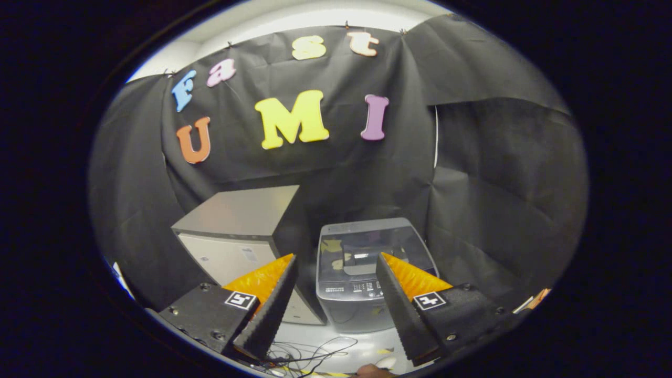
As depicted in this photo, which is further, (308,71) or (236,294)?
(308,71)

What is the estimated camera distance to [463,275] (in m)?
0.56

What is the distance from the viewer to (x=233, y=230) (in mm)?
290

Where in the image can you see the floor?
(336, 341)

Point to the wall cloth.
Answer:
[499,173]

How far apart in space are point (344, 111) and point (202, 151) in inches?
29.93

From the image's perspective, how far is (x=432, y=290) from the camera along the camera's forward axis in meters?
0.07

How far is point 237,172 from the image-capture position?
0.71m

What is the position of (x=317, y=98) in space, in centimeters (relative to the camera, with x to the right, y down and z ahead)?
(-10.0, -44.8, 61.0)

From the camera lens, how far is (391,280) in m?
0.10

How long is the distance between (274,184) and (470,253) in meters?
1.02

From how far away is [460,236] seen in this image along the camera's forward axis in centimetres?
64.3

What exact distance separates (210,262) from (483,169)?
1018 millimetres

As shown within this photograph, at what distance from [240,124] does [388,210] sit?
0.91 metres

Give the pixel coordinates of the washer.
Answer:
[367, 273]

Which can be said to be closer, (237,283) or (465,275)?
(237,283)

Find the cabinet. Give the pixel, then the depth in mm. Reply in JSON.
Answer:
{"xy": [235, 231], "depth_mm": 287}

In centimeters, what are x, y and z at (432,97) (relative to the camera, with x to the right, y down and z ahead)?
(44.3, -52.2, 60.2)

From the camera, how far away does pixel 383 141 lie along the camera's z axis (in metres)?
0.74

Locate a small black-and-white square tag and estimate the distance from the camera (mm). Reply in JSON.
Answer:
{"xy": [240, 299], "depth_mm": 58}

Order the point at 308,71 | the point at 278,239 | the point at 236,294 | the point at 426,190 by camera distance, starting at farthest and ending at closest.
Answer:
the point at 426,190 > the point at 308,71 > the point at 278,239 > the point at 236,294

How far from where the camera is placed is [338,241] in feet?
1.70
